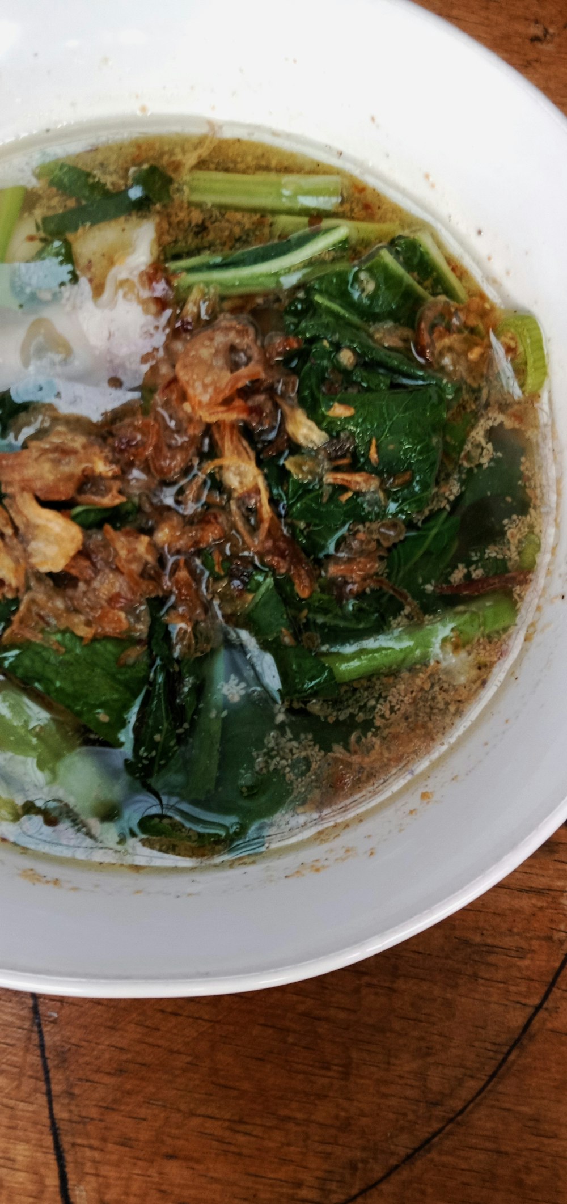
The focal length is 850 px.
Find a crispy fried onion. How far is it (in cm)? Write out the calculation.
Position in the image: (259, 503)
Opposite edges: (216, 424), (304, 598)
Size in the image = sqrt((304 - 216)^2 + (598 - 424)^2) = 195 px
Real size: about 3.3 cm
Depth = focal length * real size / size in the image = 850 * 3.3 / 195 = 14.4 cm
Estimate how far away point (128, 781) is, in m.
0.145
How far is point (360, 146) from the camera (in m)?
0.159
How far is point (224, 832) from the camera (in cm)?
14.5
